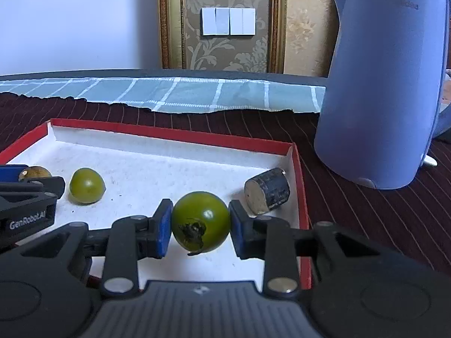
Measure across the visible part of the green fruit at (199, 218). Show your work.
Actual size: about 2.9 cm
Opposite edges: (193, 192), (207, 251)
Size in pixels = sqrt((207 - 193)^2 + (251 - 192)^2) = 61 px
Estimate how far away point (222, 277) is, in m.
0.183
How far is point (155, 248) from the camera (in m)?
0.093
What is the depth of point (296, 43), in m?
0.935
